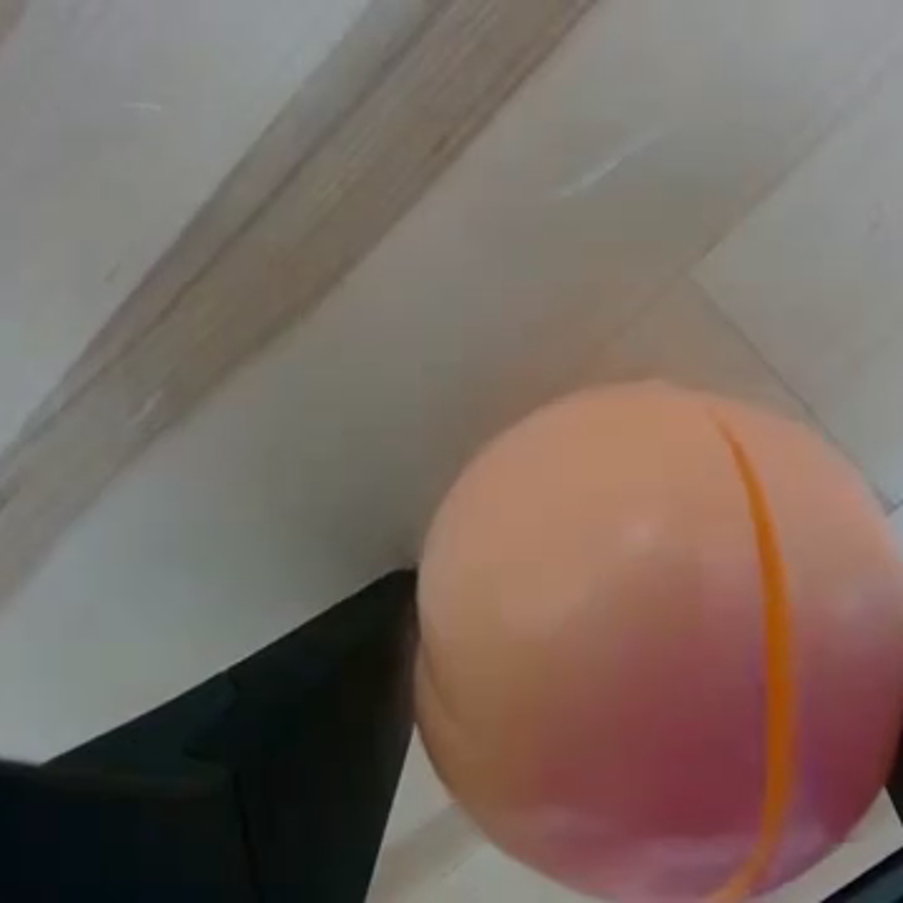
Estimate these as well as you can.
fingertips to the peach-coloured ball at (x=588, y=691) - 0.033 meters
